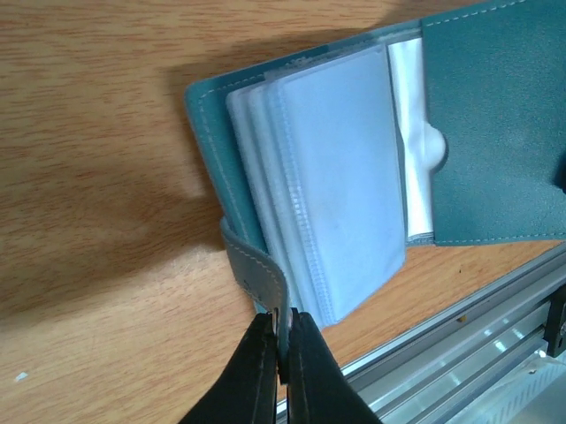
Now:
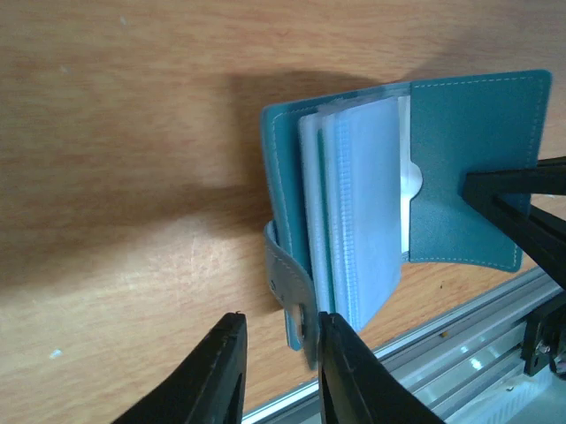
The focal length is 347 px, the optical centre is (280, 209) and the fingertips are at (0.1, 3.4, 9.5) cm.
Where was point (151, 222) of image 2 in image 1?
[119, 224]
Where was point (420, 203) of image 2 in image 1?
[446, 175]
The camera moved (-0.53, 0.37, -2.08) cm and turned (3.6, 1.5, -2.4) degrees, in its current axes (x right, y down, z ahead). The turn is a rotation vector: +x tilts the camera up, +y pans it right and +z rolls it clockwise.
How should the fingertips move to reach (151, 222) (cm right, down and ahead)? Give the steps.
In image 1: (119, 224)
Lens distortion: small
With the camera's turn undone = (119, 224) rotated by (-3.6, -1.5, 2.4) degrees = (106, 239)
Disparity in x = 106 - 151 = -45 px
Pixels from centre = 106 - 280 = -174 px
Depth = (focal length · move right - pixels from centre · move ahead) / disparity = (347 · (-0.53) - (-174) · (-2.08)) / (-45) = (-183.91 - 361.92) / (-45) = -545.83 / (-45) = 12.1 cm
Right of the camera = (x - centre x) · depth / focal length = (151 - 280) · 12.1 / 347 = -4.5 cm
Down from the camera = (y - centre y) · depth / focal length = (222 - 209) · 12.1 / 347 = 0.5 cm
Offset = (right, down, depth) - fingertips = (-4.5, 0.5, 12.1) - (0.1, 3.4, 9.5) = (-4.6, -2.9, 2.6) cm
Would closing now pinch that exact spot? no
